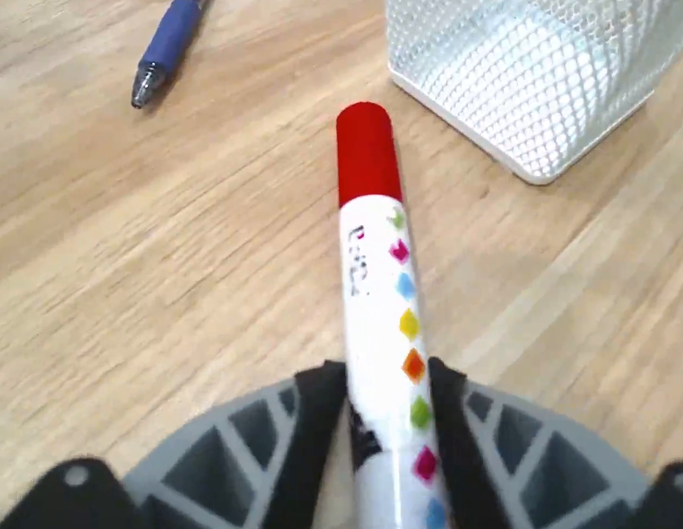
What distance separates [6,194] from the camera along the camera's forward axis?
0.155 meters

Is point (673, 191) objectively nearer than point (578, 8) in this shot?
No

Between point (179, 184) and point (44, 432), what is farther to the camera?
point (179, 184)

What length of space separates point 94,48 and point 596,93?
176 millimetres

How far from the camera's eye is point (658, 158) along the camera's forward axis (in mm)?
157

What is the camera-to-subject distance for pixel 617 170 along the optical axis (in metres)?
0.155

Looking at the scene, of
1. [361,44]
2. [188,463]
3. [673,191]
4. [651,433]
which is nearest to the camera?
[188,463]

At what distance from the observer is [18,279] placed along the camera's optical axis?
139 mm

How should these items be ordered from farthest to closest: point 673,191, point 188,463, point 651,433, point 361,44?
point 361,44
point 673,191
point 651,433
point 188,463

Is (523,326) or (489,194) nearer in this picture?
(523,326)

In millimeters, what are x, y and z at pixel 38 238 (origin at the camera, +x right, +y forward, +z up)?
(-85, 146, 7)

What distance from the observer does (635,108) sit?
0.161 m

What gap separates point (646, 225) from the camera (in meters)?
0.144

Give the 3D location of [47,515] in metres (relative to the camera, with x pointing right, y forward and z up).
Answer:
(-0.039, 0.067, -0.033)

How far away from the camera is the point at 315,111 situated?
170mm

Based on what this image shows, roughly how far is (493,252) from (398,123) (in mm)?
55

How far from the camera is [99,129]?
168mm

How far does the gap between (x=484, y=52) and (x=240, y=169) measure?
0.077 metres

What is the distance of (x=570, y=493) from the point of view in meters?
0.078

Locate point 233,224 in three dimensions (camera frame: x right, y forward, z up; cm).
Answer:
(-3.0, 14.7, 1.1)

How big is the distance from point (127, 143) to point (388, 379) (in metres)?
0.114

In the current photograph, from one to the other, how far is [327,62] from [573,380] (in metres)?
0.132

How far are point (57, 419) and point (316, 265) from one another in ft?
0.233
